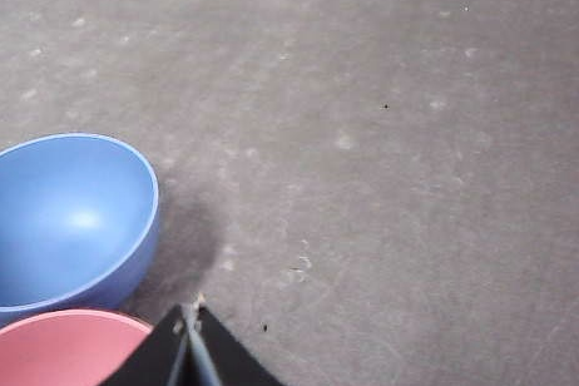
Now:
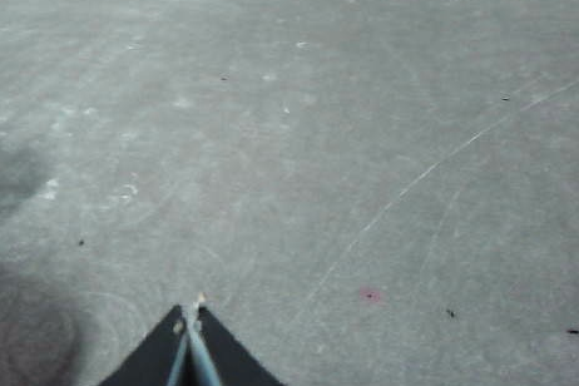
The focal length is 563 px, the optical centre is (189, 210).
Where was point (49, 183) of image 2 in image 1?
[226, 249]
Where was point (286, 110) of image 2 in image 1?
[459, 156]
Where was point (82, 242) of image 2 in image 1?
[265, 327]
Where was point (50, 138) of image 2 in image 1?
[218, 189]
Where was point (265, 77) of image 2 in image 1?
[432, 103]
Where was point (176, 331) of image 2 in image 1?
on the gripper
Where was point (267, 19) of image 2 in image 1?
[429, 11]
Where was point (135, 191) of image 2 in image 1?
[309, 264]
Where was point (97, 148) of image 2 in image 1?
[265, 204]
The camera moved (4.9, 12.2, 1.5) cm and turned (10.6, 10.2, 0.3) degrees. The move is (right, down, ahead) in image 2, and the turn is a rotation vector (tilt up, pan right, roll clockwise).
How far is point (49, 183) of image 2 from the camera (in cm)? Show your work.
Same point in image 1: (226, 249)
Lens distortion: small
Corrected for the turn = (226, 249) rotated by (-10.6, -10.2, -0.3) degrees = (125, 357)
Parallax in y = 357 - 183 = 174 px
Pixels from centre = 357 - 210 = 147 px
Depth = (focal length * move down - pixels from centre * move ahead) / parallax = (563 * 12.2 - 147 * 1.5) / 174 = (6868.6 - 220.5) / 174 = 6648.1 / 174 = 38.2 cm
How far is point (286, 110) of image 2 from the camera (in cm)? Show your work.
Same point in image 1: (459, 156)
Lens distortion: small
Corrected for the turn = (459, 156) rotated by (-10.6, -10.2, -0.3) degrees = (344, 260)
Parallax in y = 260 - 110 = 150 px
Pixels from centre = 260 - 210 = 50 px
Depth = (focal length * move down - pixels from centre * move ahead) / parallax = (563 * 12.2 - 50 * 1.5) / 150 = (6868.6 - 75) / 150 = 6793.6 / 150 = 45.3 cm
